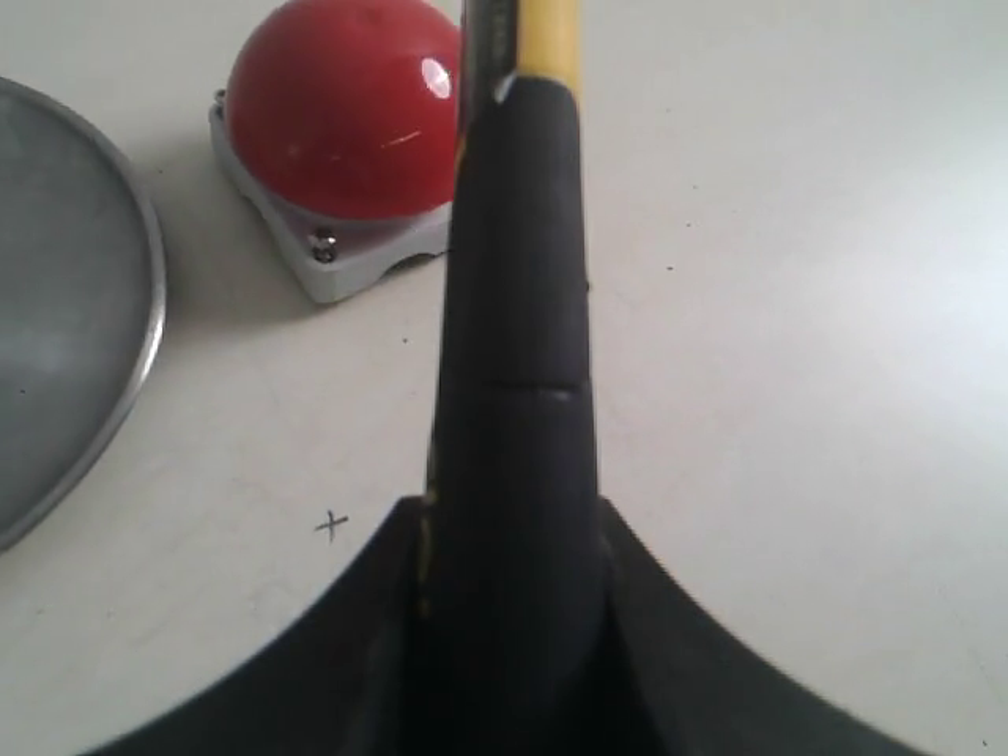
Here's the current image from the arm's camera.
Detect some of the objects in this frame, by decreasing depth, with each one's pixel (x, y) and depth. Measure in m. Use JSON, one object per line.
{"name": "gray metal plate", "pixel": [82, 271], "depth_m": 0.267}
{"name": "red dome push button", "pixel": [336, 120], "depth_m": 0.237}

